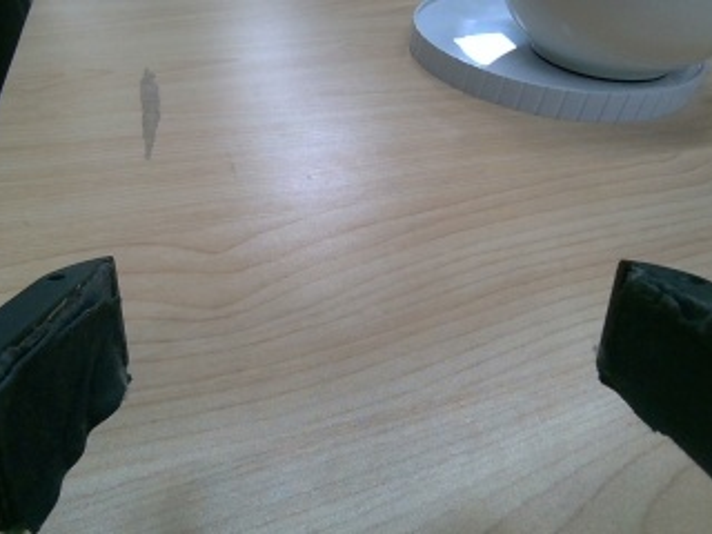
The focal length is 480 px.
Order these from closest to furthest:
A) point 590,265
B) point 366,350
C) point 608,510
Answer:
point 608,510
point 366,350
point 590,265

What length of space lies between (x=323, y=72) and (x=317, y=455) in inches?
8.82

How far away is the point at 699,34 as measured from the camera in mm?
228

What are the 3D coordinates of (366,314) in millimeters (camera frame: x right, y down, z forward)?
(3, 15, 153)

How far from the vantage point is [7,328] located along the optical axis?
2.37 inches

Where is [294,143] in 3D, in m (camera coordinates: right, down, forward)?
(-0.029, -0.057, 0.221)

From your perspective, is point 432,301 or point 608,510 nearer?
point 608,510

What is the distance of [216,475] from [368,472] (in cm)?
3.6

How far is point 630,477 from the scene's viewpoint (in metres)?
0.125

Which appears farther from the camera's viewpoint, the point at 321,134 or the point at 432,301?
the point at 321,134

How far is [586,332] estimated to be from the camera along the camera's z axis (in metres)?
0.157

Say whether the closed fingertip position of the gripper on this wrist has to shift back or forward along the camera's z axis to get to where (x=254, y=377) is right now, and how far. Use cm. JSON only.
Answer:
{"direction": "forward", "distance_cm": 1.9}

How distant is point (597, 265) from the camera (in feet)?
0.590

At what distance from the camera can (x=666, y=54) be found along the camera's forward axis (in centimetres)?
24.0

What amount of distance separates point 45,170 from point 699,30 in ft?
0.946

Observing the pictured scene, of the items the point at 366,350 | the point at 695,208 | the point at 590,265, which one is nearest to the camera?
the point at 366,350

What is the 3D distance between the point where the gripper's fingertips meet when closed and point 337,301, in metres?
0.042

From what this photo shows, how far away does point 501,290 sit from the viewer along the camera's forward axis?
167 millimetres

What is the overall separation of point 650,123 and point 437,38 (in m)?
0.123

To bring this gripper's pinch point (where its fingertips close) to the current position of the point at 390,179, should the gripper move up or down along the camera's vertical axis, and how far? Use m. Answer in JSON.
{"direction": "up", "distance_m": 0.045}

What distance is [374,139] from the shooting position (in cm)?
22.9

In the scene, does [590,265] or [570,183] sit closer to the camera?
[590,265]

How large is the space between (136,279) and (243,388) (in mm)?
56

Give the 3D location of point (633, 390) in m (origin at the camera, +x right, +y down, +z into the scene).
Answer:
(0.047, 0.021, 0.087)

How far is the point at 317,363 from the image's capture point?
13.8cm

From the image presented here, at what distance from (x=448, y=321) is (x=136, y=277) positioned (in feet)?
0.335

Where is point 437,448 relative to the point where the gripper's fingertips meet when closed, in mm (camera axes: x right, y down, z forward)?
(21, 38, 10)
